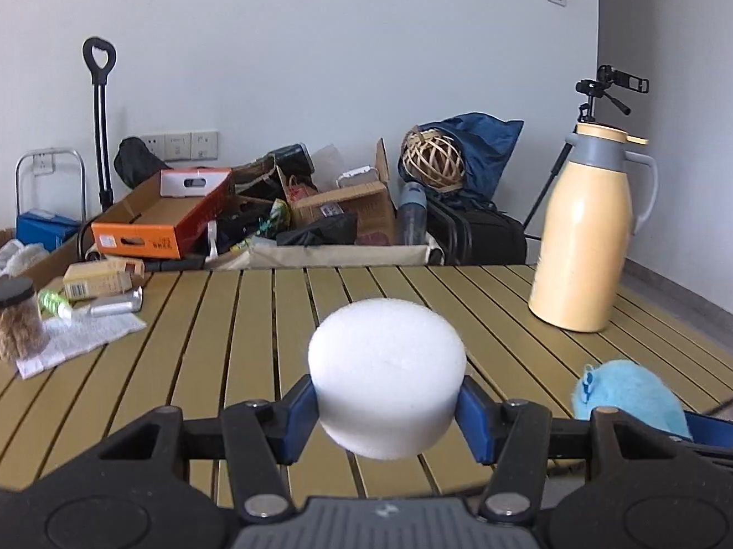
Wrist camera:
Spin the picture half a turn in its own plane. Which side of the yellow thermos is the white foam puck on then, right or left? right
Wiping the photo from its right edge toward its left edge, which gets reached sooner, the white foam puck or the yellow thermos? the yellow thermos
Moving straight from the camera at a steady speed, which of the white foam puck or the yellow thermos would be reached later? the yellow thermos
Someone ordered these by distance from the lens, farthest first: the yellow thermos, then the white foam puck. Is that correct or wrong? correct
